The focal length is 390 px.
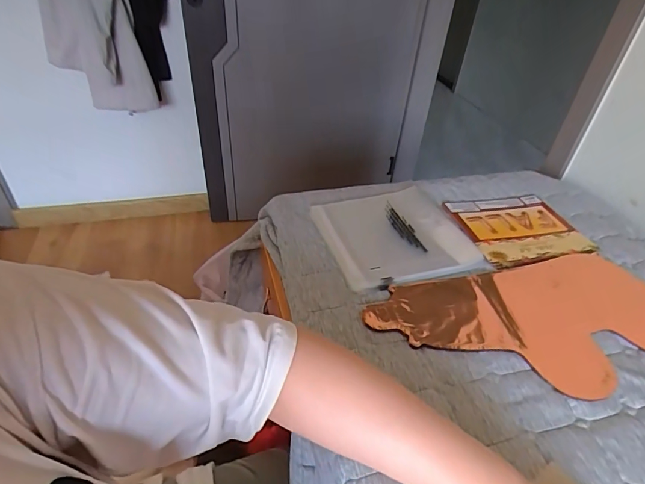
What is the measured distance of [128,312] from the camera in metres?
0.27

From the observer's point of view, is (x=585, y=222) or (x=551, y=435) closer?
(x=551, y=435)

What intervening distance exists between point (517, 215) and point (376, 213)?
0.841ft

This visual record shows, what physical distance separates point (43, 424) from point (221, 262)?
3.216ft

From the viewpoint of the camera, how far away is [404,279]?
0.54 meters

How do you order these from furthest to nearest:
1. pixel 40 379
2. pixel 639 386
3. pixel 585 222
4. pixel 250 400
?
pixel 585 222, pixel 639 386, pixel 250 400, pixel 40 379

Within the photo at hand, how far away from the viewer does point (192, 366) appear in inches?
11.58

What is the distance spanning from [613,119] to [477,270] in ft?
2.00

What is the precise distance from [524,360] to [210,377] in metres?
0.36

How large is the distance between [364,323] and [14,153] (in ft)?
4.99

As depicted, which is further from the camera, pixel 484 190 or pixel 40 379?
pixel 484 190

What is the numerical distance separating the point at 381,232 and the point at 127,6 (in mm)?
1042

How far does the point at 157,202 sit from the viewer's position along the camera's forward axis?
1624 millimetres

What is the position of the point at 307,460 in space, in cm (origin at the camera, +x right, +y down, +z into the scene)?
(-1.8, 25.6, 46.3)

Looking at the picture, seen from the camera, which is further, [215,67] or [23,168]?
[23,168]

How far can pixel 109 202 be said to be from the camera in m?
1.60

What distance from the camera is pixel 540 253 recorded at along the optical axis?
2.010 ft

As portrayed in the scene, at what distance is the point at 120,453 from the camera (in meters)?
0.29

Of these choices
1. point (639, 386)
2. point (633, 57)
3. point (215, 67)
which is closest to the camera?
point (639, 386)

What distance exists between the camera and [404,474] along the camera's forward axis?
0.33 meters

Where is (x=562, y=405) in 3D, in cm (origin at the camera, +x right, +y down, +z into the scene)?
(25.5, 17.4, 41.9)

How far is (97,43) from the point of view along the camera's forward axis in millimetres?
1111

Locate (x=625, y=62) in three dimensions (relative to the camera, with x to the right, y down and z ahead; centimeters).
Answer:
(62.7, -37.1, 81.7)
